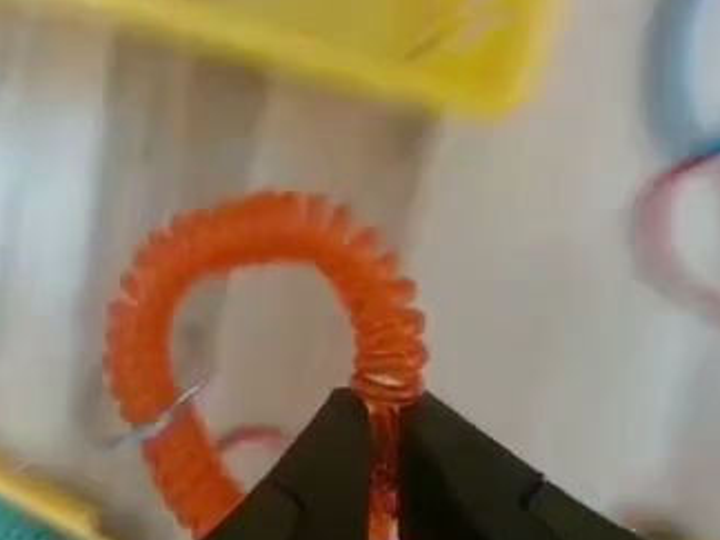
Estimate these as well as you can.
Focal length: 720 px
> Estimate the distance between the camera and the surface at column 683, row 425. [inches] Number only.
8.1
> Could you check which is nearer to the camera, the surface at column 701, row 456 or the surface at column 296, row 92?
surface at column 296, row 92
> What is the depth value of the surface at column 530, row 138? [inches] Number only.
7.5
> is the surface at column 38, row 45 further away than 10 in from cam
no
> Give the depth of the surface at column 207, row 507 relative to the camera. [inches] Number only.
4.0
> The surface at column 161, row 316 is how far from the camera? [inches] Number only.
4.0
> Determine the distance from the surface at column 161, row 316 to the surface at column 38, row 45. [inches] Number only.
3.8
